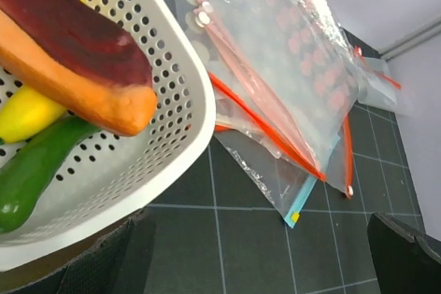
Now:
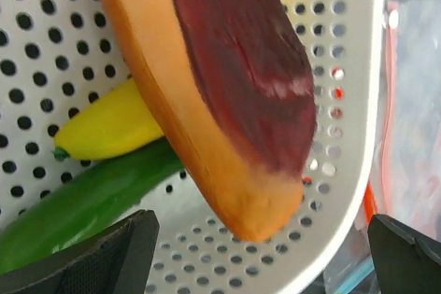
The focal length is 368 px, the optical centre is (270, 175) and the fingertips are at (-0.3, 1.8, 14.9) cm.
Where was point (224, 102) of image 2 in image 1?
[75, 62]
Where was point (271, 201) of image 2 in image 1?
[131, 99]
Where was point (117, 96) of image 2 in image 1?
[17, 95]
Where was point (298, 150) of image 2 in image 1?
[139, 72]
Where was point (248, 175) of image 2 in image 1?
[110, 92]
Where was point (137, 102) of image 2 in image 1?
[29, 92]
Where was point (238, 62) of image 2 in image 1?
[74, 41]
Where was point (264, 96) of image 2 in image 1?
[100, 53]
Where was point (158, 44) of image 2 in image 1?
[18, 45]
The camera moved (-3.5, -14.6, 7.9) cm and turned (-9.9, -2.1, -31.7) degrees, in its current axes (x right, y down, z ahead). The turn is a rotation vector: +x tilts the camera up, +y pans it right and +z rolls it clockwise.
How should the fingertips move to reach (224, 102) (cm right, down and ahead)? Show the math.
In image 1: (75, 62)
Lens distortion: small
With the camera's turn undone = (75, 62) rotated by (9.9, 2.1, 31.7) degrees = (186, -99)
Shift in y = -99 − 102 = -201 px
Pixels from centre = -99 − 175 = -274 px
Depth = (focal length × move down − pixels from centre × move ahead) / shift = (368 × (-14.6) − (-274) × 7.9) / (-201) = (-5372.8 − (-2164.6)) / (-201) = -3208.2 / (-201) = 16.0 cm
Right of the camera = (x − centre x) × depth / focal length = (224 − 270) × 16.0 / 368 = -2.0 cm
Down from the camera = (y − centre y) × depth / focal length = (102 − 175) × 16.0 / 368 = -3.2 cm
Offset = (right, down, depth) − fingertips = (-2.0, -3.2, 16.0) − (-0.3, 1.8, 14.9) = (-1.7, -5.0, 1.1) cm
Between the fingers? no
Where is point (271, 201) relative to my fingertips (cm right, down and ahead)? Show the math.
In image 1: (131, 99)
Lens distortion: small
With the camera's turn undone = (131, 99) rotated by (9.9, 2.1, 31.7) degrees = (218, -29)
Shift in y = -29 − 201 = -230 px
Pixels from centre = -29 − 175 = -204 px
Depth = (focal length × move down − pixels from centre × move ahead) / shift = (368 × (-14.6) − (-204) × 7.9) / (-230) = (-5372.8 − (-1611.6)) / (-230) = -3761.2 / (-230) = 16.4 cm
Right of the camera = (x − centre x) × depth / focal length = (271 − 270) × 16.4 / 368 = 0.0 cm
Down from the camera = (y − centre y) × depth / focal length = (201 − 175) × 16.4 / 368 = 1.2 cm
Offset = (right, down, depth) − fingertips = (0.0, 1.2, 16.4) − (-0.3, 1.8, 14.9) = (0.3, -0.6, 1.5) cm
Between the fingers? maybe
